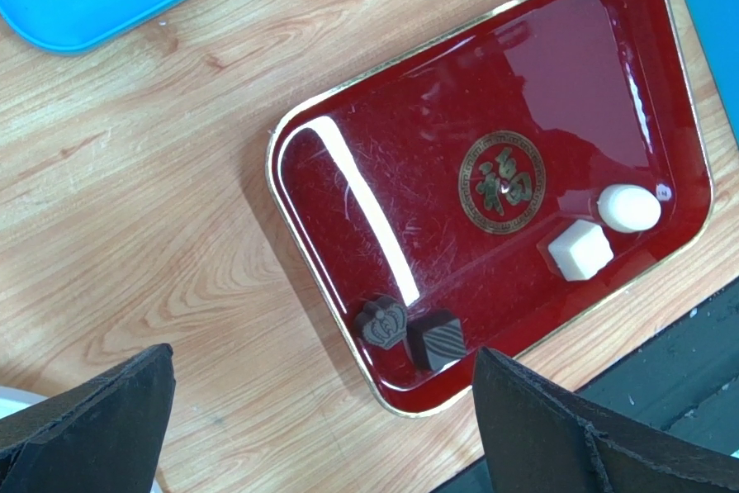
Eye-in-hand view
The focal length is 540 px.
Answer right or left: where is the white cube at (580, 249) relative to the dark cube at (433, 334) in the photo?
right
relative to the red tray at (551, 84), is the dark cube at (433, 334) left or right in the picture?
left
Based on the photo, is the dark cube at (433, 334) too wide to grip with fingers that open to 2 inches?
No
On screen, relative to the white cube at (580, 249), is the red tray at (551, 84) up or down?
up
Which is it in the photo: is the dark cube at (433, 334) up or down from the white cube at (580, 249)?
down
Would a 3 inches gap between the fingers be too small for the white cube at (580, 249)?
No
